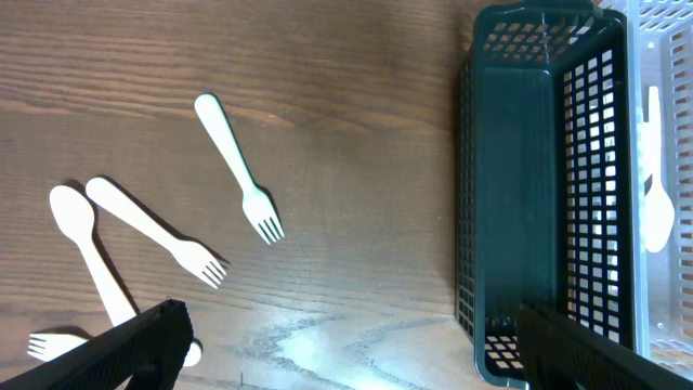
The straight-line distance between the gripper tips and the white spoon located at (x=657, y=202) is 40.7 cm.
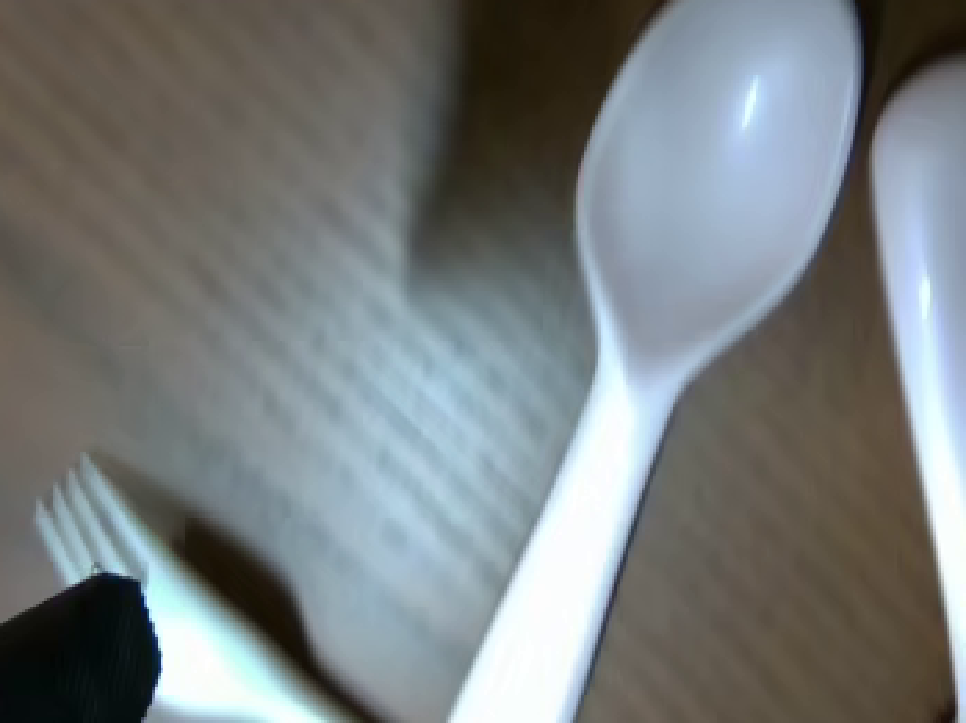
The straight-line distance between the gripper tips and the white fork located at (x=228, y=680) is 10.0 cm.
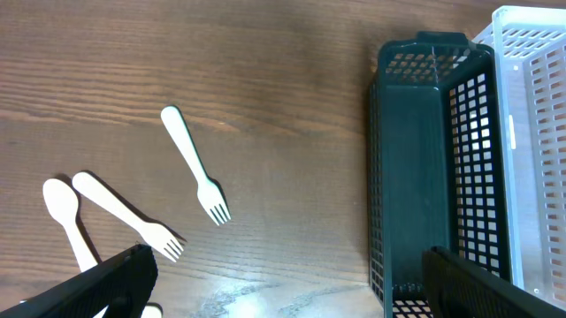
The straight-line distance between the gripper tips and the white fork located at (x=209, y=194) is 26.6 cm.
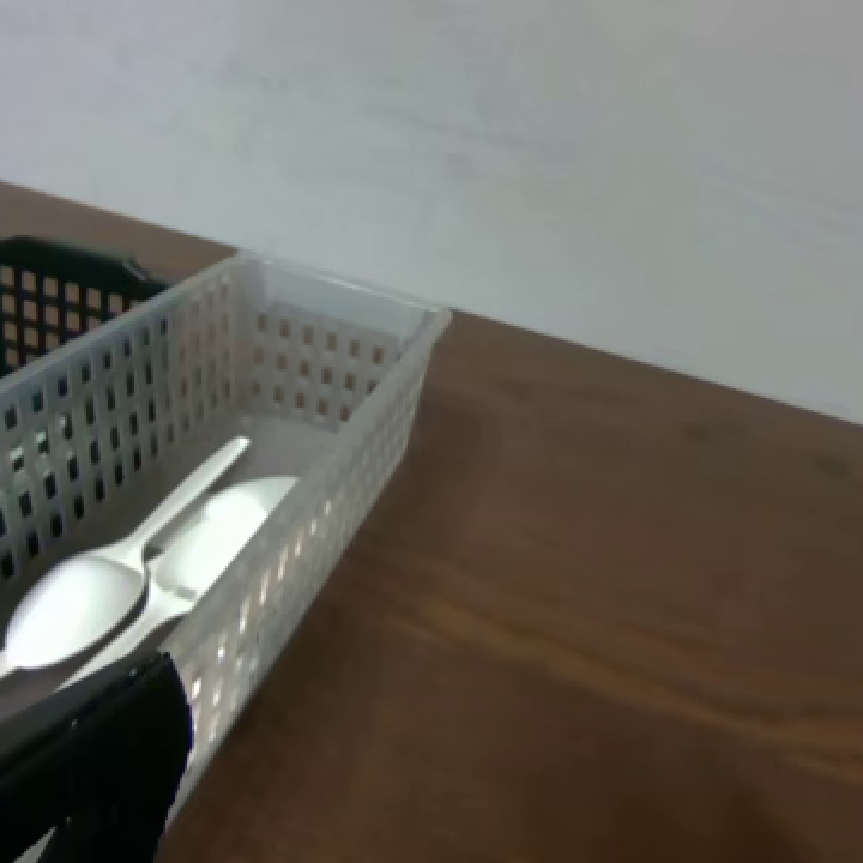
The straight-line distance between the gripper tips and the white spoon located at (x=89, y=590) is 25.8 cm.
